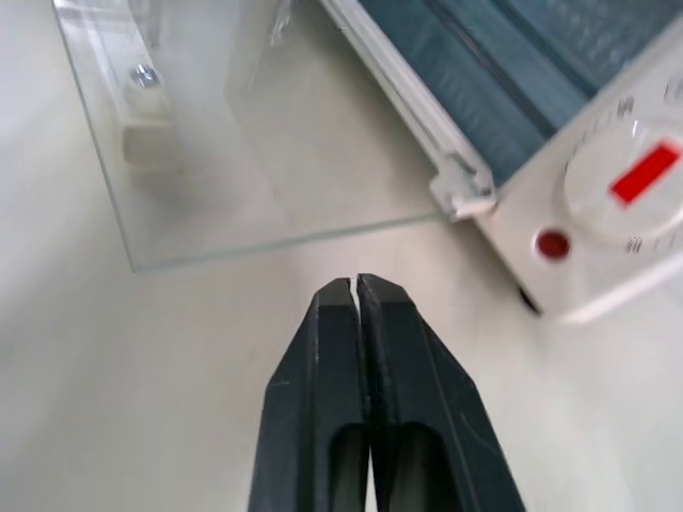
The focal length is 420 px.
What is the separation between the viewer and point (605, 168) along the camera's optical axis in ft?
0.490

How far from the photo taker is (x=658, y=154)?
0.135 m

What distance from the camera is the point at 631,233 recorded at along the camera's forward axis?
0.144 meters

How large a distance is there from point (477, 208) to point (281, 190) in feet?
0.302

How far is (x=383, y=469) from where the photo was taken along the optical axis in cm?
6.3

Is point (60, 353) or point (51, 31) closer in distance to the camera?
point (60, 353)

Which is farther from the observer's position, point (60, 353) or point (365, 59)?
point (365, 59)

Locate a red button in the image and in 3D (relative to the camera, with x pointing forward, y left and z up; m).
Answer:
(553,244), at (0.174, -0.090, 0.004)

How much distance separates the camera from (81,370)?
126 millimetres

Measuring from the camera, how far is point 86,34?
0.208 metres

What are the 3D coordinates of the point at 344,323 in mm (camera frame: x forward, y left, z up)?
(74, -1, -12)

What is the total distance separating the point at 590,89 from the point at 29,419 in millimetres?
221

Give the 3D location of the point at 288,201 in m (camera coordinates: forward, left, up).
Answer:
(0.198, 0.022, 0.026)

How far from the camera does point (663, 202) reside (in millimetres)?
134

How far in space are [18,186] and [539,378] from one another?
230 millimetres

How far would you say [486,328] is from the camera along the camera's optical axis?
19.8 cm

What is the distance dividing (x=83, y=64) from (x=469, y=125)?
18.6cm
